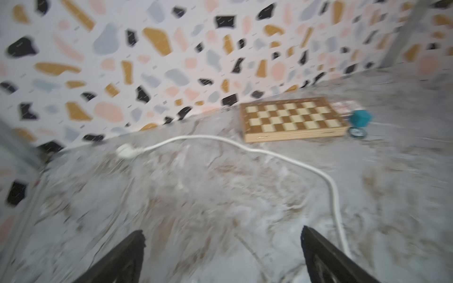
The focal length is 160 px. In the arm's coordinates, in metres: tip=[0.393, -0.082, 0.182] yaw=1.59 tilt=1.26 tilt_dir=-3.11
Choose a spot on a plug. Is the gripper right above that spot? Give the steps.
Plug: at (126, 150)
Spot straight below the gripper: (230, 281)
Offset right in the image ≈ -0.235 m
Offset up in the image ≈ 0.227 m
Image right, in the arm's axes = (cos(yaw), sin(yaw)) = (cos(1.59), sin(1.59)) = (-0.019, 1.000)
Image up, in the arm's axes = (-sin(yaw), cos(yaw)) = (-1.000, -0.019)
Move = offset right × image right + offset up × image up = -0.235 × (-0.019, 1.000) + 0.227 × (-1.000, -0.019) = (-0.223, -0.239) m
New position = tip + move = (0.393, -0.082) + (-0.223, -0.239) = (0.170, -0.321) m
Length of the move = √((-0.223)² + (-0.239)²) = 0.327 m
Lined up (within 0.02 m)? 0.327 ≥ 0.02, so no
